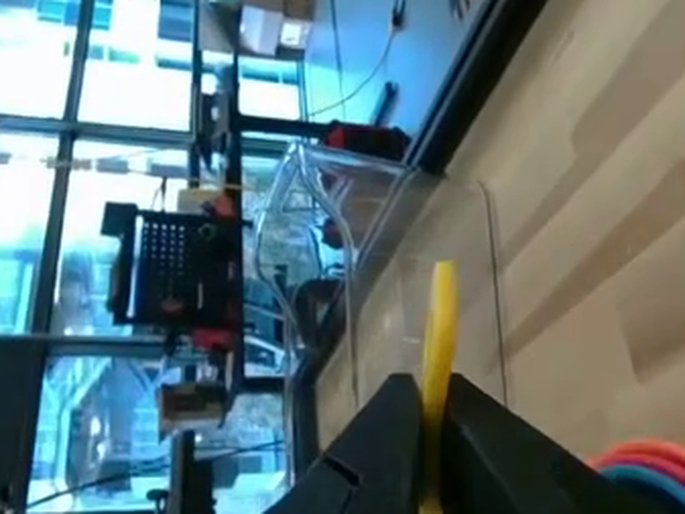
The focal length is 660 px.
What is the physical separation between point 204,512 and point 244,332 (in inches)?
55.41

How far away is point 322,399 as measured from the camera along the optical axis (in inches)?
28.34

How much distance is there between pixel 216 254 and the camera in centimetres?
254.2

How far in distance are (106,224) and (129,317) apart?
16.18 inches

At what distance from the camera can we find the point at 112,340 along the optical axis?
146.65 inches

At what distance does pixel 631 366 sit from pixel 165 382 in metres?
2.821

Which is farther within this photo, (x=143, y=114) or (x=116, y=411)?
(x=143, y=114)

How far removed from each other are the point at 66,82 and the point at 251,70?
46.94 inches

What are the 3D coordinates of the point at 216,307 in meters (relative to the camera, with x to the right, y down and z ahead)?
(-0.459, 0.188, 2.426)

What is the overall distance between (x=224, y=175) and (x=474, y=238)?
106.10 inches

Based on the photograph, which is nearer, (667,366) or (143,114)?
(667,366)

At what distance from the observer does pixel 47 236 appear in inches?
155.15

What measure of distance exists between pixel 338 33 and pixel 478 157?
152.74 inches

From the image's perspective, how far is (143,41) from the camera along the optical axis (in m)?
4.645

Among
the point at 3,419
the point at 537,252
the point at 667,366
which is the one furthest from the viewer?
the point at 3,419

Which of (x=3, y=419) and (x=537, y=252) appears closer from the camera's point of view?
(x=537, y=252)

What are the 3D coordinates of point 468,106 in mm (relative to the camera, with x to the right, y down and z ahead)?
(72, -86, 379)

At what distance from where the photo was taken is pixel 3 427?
345.7 cm

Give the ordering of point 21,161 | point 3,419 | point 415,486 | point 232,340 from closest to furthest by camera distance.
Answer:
point 415,486
point 232,340
point 3,419
point 21,161

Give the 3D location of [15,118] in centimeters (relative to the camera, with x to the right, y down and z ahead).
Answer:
(-201.5, -84.8, 416.5)

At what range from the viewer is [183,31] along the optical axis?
4745 mm

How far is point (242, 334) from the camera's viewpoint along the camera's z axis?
2.452 metres

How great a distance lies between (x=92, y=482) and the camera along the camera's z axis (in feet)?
11.106
